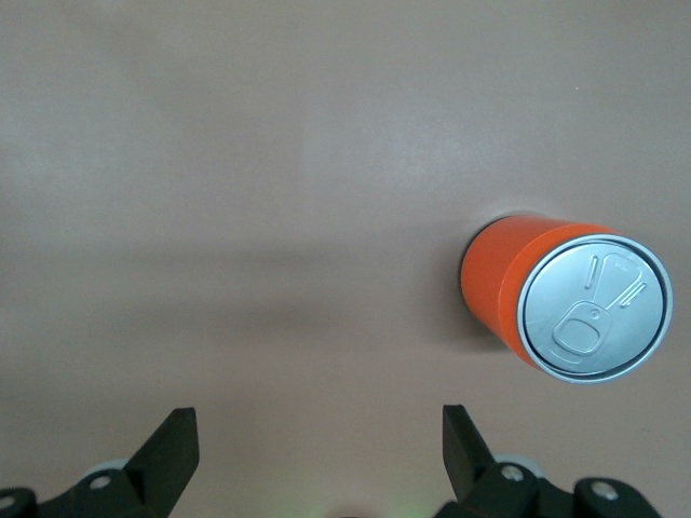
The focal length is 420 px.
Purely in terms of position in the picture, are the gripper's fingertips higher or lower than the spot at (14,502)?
higher

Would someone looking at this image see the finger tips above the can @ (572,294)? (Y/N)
N

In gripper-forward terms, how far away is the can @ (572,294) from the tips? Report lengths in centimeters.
27.1

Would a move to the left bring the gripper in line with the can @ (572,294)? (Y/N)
N

